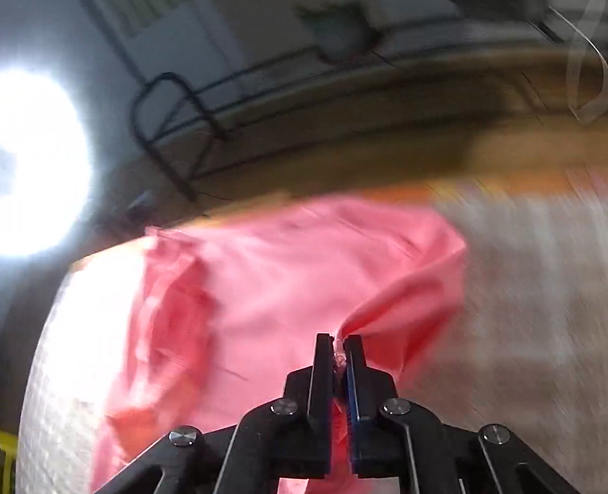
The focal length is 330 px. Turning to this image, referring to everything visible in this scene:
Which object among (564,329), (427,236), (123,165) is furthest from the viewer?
(123,165)

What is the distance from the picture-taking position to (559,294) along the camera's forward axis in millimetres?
140

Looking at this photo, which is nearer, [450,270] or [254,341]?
[450,270]

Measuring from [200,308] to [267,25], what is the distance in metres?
1.09

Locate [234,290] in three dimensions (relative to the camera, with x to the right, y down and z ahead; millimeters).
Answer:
(-53, 33, 242)

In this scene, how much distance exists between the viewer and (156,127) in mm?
929

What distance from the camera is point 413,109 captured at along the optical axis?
774mm

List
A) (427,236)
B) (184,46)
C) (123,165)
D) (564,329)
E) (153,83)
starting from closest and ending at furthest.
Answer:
(564,329), (427,236), (153,83), (184,46), (123,165)

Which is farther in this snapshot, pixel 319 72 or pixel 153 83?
pixel 153 83

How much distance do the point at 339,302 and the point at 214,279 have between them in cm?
11.7

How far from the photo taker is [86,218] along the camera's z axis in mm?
443

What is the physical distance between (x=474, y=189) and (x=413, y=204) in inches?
1.88

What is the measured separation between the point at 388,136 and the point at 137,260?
0.64 meters

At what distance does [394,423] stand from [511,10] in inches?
21.73

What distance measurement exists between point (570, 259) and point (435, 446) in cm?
16.1

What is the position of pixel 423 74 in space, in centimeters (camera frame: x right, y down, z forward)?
(36.1, -54.2, 85.0)

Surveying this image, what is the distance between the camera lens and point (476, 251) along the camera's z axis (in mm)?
179

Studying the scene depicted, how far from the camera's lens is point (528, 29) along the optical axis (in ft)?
1.54

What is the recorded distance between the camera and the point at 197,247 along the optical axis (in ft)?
0.95

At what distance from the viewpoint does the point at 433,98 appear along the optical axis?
0.77m

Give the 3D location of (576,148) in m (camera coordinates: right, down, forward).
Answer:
(0.604, -0.230, 0.505)

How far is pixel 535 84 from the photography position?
2.168 feet

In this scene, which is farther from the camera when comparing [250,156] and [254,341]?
[250,156]
